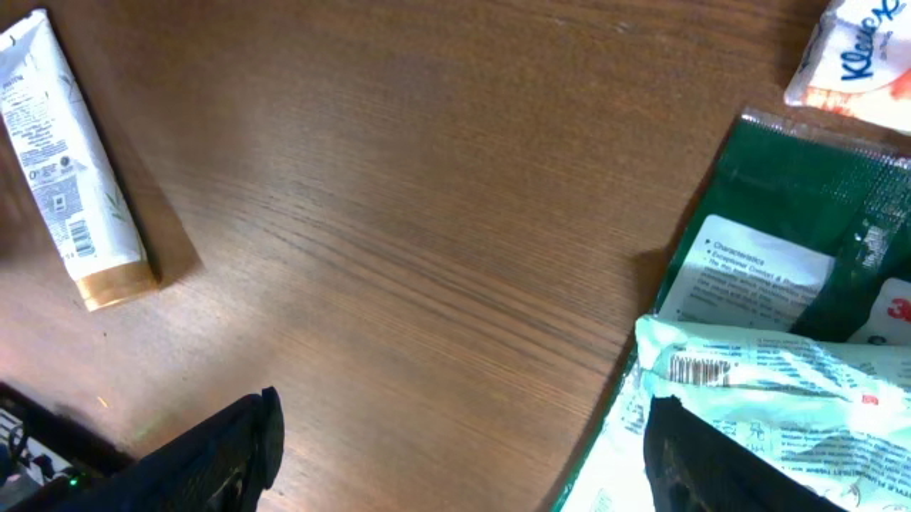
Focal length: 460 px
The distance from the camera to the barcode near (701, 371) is 190 mm.
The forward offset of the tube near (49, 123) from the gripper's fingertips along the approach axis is 258 mm.
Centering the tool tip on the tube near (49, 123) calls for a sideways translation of 286 mm left.
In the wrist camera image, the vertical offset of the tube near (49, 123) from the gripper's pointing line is 22 mm up.
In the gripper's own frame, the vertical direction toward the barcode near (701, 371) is down.
